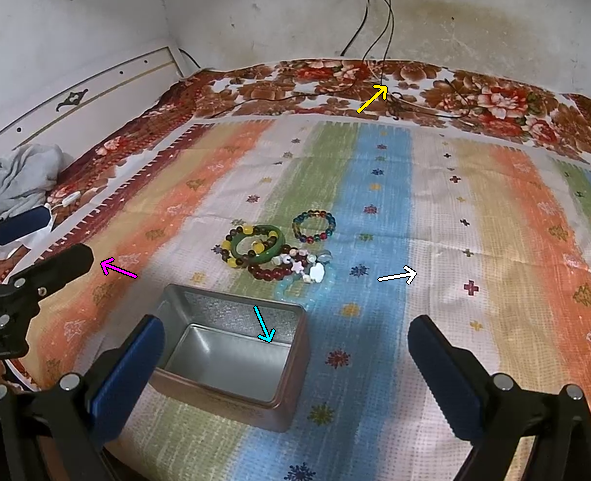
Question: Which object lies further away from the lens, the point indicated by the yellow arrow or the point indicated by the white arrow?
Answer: The point indicated by the yellow arrow

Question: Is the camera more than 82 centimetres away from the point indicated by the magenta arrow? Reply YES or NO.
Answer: NO

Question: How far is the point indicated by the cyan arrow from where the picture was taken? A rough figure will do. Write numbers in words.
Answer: Twenty-nine centimetres

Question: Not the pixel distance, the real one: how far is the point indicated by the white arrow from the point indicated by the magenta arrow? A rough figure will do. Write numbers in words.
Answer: Forty-five centimetres

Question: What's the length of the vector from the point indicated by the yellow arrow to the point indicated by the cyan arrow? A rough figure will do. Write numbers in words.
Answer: Eighty-seven centimetres

